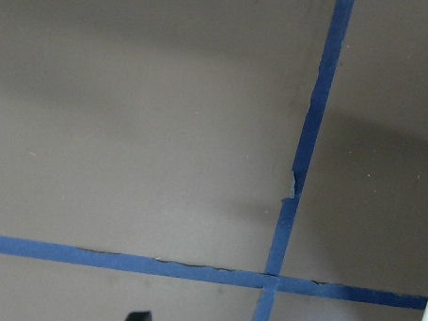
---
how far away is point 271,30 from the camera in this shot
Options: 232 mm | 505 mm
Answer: 232 mm
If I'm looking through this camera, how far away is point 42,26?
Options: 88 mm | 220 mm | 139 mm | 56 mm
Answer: 220 mm
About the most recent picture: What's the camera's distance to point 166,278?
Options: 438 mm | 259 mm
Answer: 259 mm
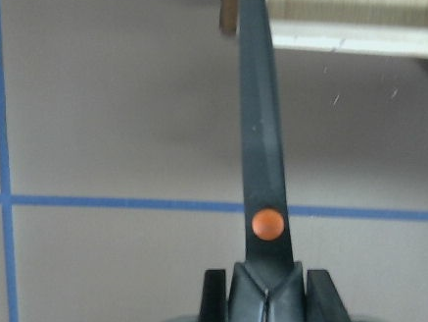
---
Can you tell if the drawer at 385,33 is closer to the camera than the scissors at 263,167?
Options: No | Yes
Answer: No
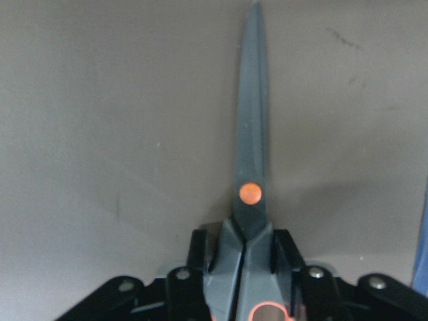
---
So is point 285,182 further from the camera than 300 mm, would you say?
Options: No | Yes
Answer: No
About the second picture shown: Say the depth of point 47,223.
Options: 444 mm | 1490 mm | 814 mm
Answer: 444 mm
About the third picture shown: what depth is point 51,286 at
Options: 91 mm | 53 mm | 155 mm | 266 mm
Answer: 155 mm
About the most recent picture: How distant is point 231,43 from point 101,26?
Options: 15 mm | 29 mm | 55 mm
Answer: 55 mm
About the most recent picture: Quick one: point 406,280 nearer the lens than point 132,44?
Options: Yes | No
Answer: No
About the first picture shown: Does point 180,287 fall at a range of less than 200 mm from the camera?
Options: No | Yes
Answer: No
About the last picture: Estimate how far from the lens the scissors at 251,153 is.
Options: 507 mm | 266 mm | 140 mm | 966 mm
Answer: 140 mm
